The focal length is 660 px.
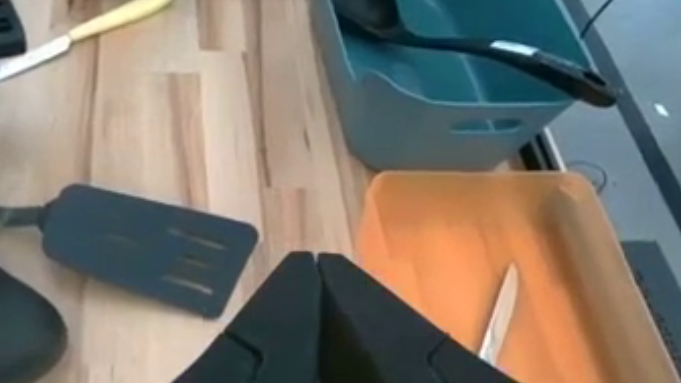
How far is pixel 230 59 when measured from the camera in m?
0.610

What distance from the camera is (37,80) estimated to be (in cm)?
54.3

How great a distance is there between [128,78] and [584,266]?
0.414 meters

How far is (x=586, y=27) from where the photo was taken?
2.129 m

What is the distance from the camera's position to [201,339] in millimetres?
461

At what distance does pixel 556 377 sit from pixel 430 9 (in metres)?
0.391

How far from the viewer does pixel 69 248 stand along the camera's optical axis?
44.3cm

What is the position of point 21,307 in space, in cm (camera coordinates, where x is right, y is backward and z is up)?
(-20.3, -40.0, -7.4)

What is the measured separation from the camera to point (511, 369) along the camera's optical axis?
51.0 cm

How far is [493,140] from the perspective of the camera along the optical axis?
21.34 inches

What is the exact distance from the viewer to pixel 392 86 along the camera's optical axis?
0.479 meters

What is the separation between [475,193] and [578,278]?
0.356 ft

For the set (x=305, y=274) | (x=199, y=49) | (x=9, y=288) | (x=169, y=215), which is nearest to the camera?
(x=305, y=274)

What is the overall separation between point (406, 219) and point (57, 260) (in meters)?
0.270

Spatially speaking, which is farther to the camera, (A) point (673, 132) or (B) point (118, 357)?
(A) point (673, 132)

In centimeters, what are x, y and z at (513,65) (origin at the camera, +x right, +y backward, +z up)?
(13.4, -53.2, 9.9)

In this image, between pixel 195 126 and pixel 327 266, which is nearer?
pixel 327 266

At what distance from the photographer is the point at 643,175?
6.229ft

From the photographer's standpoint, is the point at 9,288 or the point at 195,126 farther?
the point at 195,126

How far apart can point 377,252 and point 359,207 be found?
5.1 centimetres

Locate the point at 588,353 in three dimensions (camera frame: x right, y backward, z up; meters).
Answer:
(0.187, -0.531, -0.123)

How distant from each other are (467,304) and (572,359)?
8.7 cm

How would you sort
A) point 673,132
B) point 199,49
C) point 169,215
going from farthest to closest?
point 673,132, point 199,49, point 169,215
